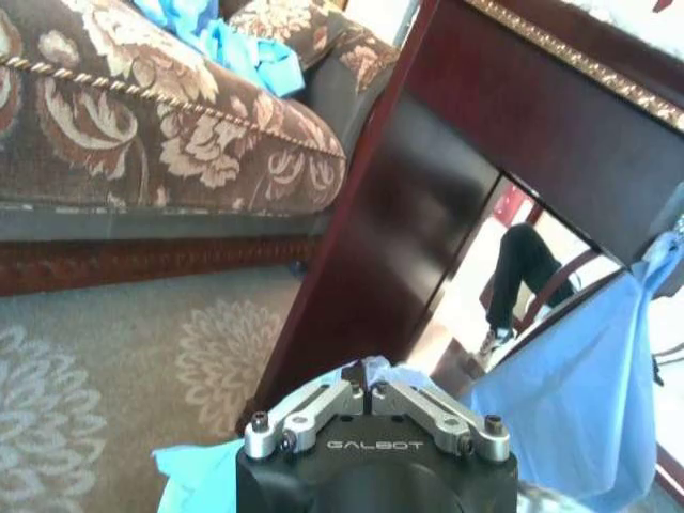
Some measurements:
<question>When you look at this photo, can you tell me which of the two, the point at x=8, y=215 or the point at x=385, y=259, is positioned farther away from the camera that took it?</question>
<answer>The point at x=385, y=259.</answer>
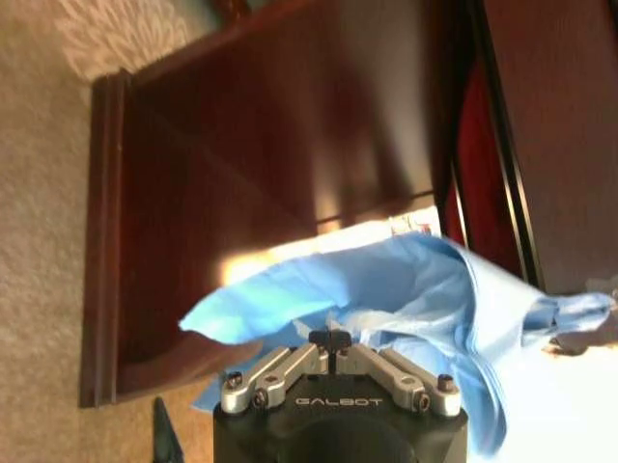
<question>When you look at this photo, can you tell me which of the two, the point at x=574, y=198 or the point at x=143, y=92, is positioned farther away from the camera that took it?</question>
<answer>The point at x=143, y=92.</answer>
